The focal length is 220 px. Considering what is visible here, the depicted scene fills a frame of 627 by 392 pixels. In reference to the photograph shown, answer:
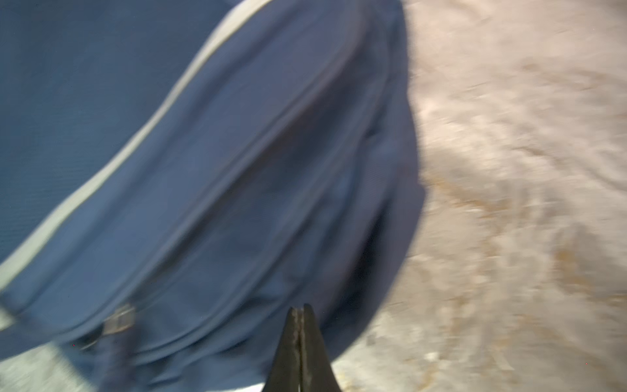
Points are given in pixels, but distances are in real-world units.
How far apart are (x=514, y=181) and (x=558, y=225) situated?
41mm

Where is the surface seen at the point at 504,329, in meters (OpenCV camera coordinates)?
(0.149, 0.093, 0.158)

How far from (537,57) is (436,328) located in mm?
246

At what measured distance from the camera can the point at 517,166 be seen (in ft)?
0.601

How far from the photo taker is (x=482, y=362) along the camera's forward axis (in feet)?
0.509

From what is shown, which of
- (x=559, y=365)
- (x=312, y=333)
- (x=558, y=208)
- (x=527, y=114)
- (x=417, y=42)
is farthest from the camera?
(x=417, y=42)

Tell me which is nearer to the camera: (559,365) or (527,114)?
(559,365)

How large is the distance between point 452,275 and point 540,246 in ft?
0.228

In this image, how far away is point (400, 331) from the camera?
165mm

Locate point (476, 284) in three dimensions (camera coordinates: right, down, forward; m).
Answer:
(0.136, 0.066, 0.167)

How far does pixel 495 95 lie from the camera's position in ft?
0.656

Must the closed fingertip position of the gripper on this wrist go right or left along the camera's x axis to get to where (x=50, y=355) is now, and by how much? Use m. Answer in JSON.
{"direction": "left", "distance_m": 0.220}

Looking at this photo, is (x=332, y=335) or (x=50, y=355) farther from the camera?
(x=50, y=355)

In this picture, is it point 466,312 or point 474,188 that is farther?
point 474,188

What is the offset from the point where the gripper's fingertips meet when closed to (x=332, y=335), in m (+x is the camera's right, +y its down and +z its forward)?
(0.025, 0.046, 0.063)

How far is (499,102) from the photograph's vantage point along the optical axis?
0.198 meters

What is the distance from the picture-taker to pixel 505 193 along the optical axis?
179 millimetres

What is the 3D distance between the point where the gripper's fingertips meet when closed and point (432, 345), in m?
0.132

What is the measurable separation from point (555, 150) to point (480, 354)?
0.166 metres

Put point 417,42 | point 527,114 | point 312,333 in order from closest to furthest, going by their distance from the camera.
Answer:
point 312,333
point 527,114
point 417,42

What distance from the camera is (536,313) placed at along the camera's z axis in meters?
0.158

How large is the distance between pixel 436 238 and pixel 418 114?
0.108 metres

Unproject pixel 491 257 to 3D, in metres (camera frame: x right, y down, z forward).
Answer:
(0.150, 0.048, 0.170)

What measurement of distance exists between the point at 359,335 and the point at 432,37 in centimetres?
27.0

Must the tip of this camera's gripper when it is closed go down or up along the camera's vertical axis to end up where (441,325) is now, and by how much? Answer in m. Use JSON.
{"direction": "down", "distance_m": 0.043}

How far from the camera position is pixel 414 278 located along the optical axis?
0.173 m

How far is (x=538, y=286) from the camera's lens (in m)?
0.162
